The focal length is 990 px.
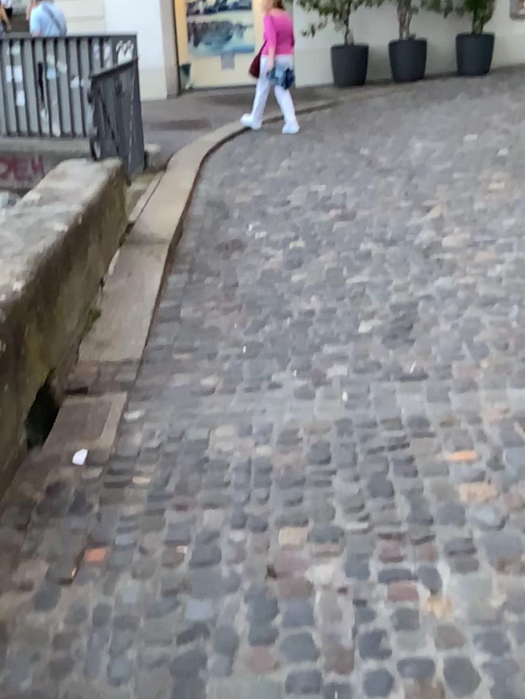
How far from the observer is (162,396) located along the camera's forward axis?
423 centimetres

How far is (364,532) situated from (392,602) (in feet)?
1.20

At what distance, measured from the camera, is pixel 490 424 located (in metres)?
3.69

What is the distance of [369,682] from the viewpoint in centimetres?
241

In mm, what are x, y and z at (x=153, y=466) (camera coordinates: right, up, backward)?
(-391, -417, -3604)

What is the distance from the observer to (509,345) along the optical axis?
446 cm

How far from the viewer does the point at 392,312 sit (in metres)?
5.00

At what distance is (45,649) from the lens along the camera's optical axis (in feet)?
8.60

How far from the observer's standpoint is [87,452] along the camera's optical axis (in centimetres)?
376

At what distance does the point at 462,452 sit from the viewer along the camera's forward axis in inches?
138

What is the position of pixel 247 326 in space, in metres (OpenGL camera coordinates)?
(-0.08, 0.12, -4.99)

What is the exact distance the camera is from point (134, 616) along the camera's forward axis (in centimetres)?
273

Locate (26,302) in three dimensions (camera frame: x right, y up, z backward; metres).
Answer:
(-0.94, 0.19, -3.93)
